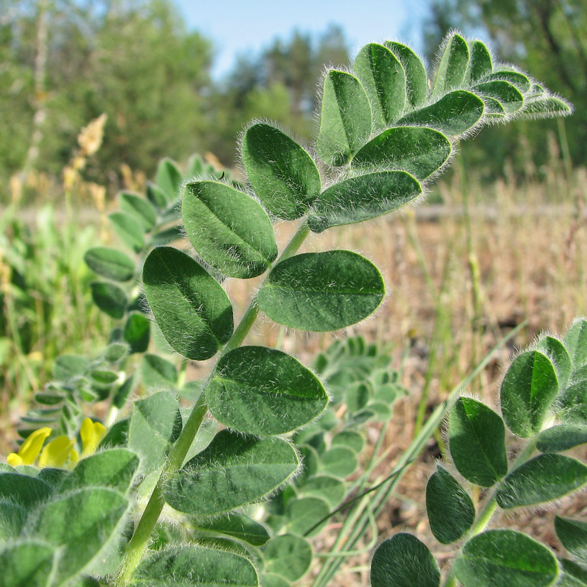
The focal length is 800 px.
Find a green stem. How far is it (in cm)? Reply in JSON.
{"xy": [189, 438], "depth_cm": 11.7}
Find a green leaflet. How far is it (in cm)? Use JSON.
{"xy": [231, 473], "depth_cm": 11.5}
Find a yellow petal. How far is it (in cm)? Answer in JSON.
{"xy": [90, 436], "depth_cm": 15.0}
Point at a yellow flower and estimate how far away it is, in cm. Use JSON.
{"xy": [29, 448], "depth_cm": 14.5}
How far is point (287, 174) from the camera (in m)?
0.12
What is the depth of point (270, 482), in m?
0.11
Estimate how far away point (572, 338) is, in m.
0.13
